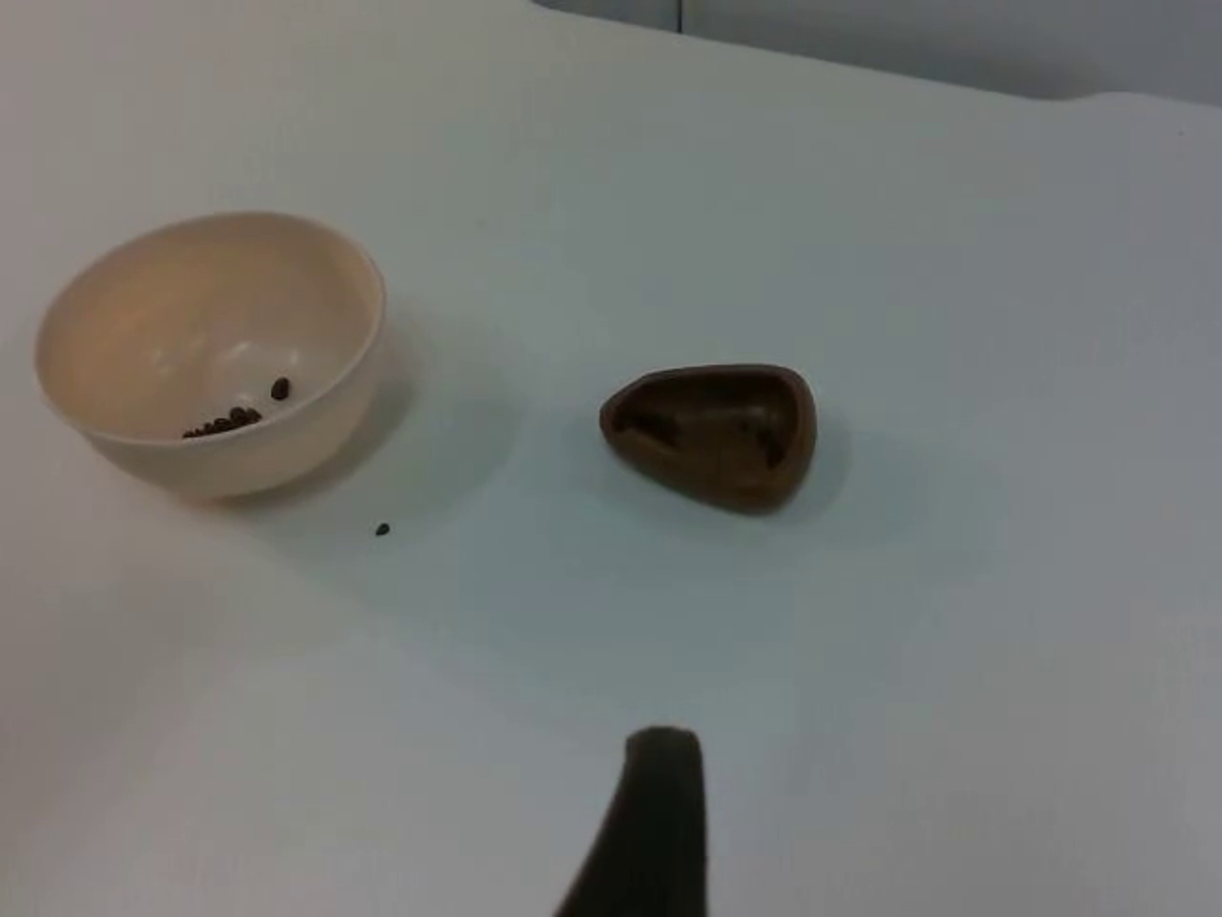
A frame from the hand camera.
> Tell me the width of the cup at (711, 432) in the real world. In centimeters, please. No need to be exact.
About 9cm
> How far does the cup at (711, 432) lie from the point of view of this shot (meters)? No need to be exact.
About 0.52m
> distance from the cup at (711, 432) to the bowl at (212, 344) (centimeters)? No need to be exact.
About 24cm
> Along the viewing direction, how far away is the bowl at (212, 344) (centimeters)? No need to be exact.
About 56cm
